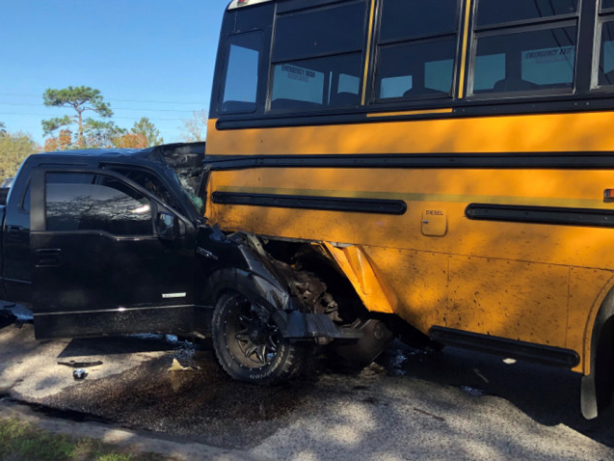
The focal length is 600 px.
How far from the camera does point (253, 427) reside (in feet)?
13.5

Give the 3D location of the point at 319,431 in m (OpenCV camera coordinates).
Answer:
(0.08, 1.36, 4.09)

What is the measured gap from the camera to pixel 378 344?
5.22 metres

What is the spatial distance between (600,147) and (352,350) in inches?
102

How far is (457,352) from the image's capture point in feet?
20.7

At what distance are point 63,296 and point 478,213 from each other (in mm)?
3481

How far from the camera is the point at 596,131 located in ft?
12.0

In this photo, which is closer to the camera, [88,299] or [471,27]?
[471,27]

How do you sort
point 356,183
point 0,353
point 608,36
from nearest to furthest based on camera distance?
point 608,36
point 356,183
point 0,353

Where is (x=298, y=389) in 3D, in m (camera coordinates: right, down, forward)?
(-0.07, 1.31, 4.96)

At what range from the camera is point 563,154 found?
3763 millimetres

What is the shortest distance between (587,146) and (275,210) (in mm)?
2439

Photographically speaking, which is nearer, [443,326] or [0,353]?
[443,326]

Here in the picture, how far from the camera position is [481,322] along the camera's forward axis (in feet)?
13.8

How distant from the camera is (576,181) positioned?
12.3ft

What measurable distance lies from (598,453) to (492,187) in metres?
1.77

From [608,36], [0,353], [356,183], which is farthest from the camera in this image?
[0,353]

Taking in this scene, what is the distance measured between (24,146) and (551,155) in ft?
216

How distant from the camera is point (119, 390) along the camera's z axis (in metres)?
4.86

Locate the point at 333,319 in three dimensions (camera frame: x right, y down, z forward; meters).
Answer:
(0.22, 0.75, 5.06)

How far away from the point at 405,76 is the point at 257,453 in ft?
9.31

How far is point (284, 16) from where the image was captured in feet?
17.1

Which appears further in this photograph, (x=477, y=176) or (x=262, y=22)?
(x=262, y=22)
